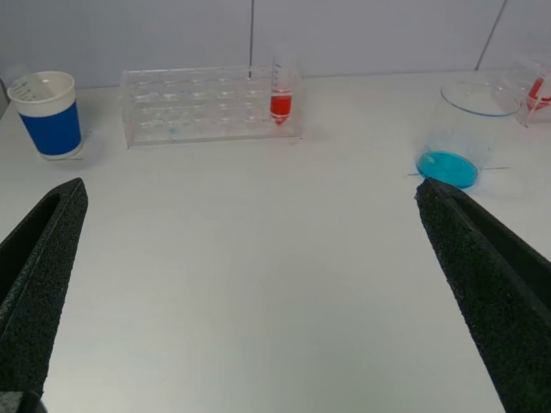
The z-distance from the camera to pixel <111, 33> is 24.0 inches.
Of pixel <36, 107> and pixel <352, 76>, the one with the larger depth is pixel <352, 76>.
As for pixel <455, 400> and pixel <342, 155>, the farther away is pixel <342, 155>.
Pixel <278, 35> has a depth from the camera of 25.7 inches.
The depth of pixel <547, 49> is 29.6 inches.
